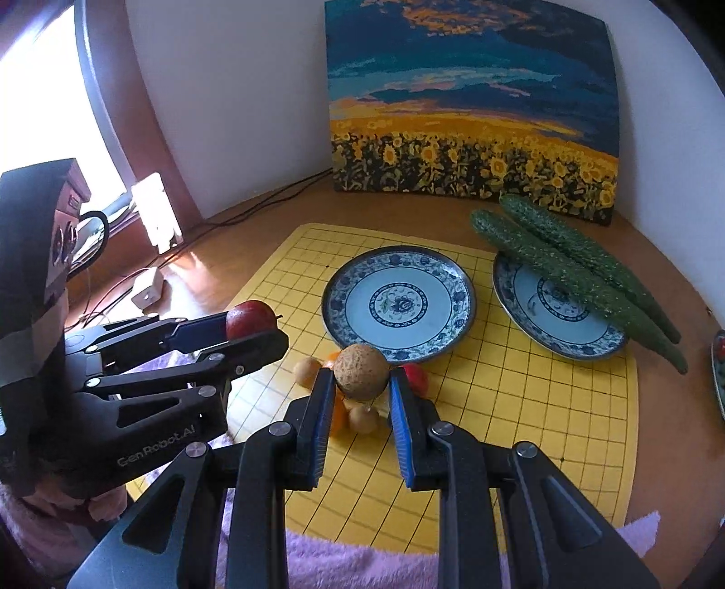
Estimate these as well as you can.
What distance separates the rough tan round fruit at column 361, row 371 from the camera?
Close to 10.9cm.
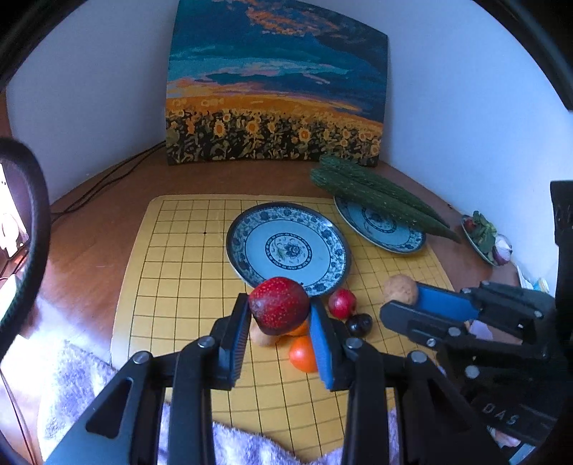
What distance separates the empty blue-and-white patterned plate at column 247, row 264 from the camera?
Close to 23.6cm.
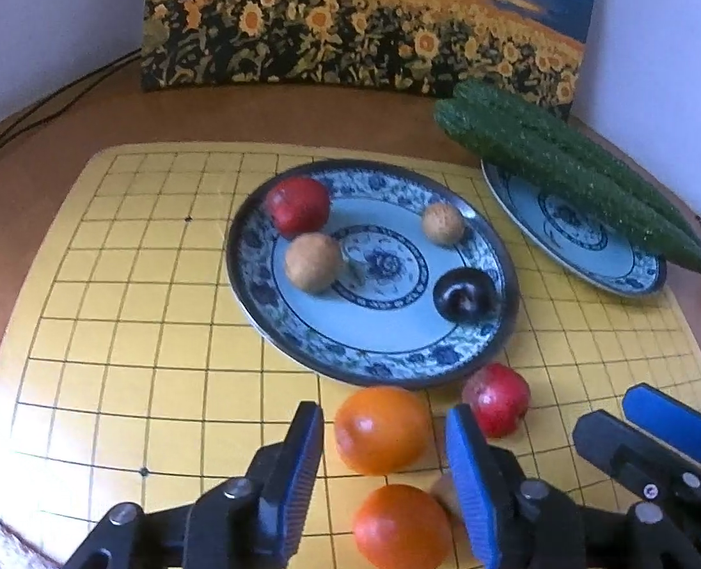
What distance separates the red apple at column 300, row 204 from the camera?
Close to 18.1cm.
